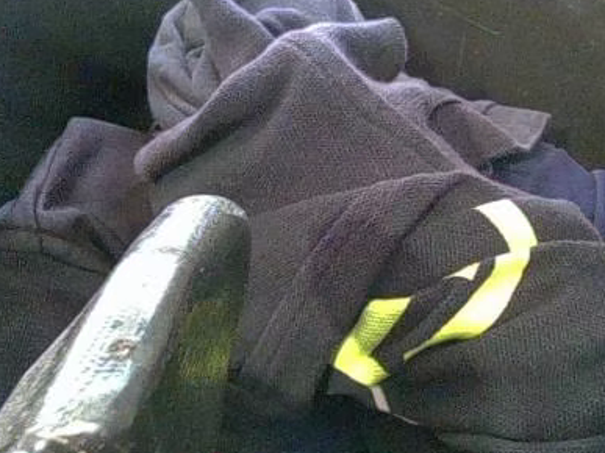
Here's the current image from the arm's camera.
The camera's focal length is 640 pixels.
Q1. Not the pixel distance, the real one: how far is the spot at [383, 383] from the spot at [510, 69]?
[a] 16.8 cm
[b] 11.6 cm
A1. a

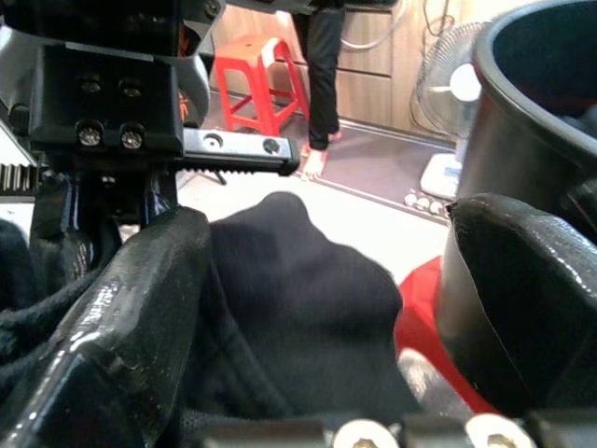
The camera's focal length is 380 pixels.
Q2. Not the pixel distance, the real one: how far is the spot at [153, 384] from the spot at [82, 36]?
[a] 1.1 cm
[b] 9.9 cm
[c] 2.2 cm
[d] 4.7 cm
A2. b

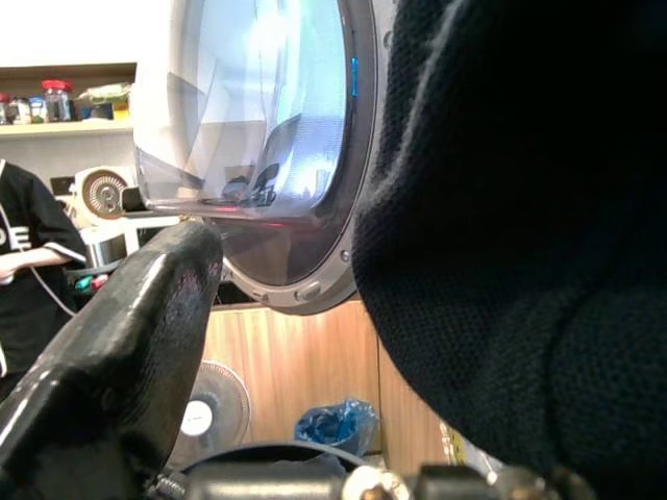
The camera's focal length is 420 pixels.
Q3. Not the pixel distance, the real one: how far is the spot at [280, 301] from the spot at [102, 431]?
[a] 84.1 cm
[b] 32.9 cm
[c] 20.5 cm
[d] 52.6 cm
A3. b

